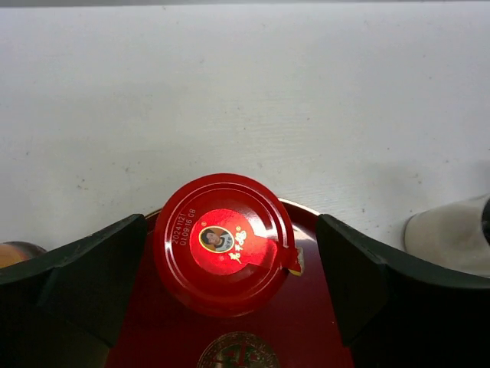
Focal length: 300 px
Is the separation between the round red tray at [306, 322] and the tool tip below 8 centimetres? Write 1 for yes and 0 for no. 0
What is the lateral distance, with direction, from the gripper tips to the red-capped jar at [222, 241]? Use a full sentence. The lateral shift required before the jaws line up with the red-capped jar at [222, 241] is 0.3 centimetres left.
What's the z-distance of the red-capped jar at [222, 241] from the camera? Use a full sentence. The distance from the camera to the red-capped jar at [222, 241] comes out to 13.7 centimetres.
